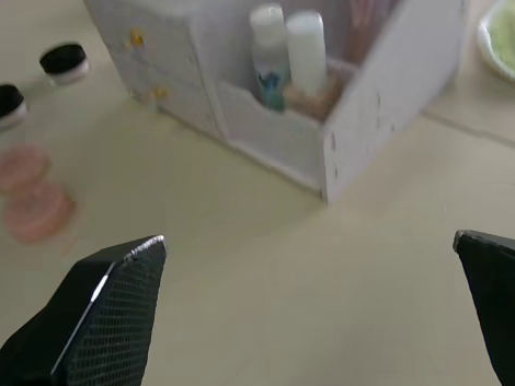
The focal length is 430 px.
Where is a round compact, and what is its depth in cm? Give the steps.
Pixel: (65, 62)
Opposite edges: (46, 73), (84, 54)
Size in pixels = √((84 − 46)² + (73 − 54)²) = 42 px
Actual size ≈ 4.9 cm
Depth = focal length × actual size ÷ size in pixels = 430 × 4.9 ÷ 42 = 50.2 cm
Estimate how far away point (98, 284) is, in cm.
6.9
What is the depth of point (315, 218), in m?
0.314
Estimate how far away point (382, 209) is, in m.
0.309
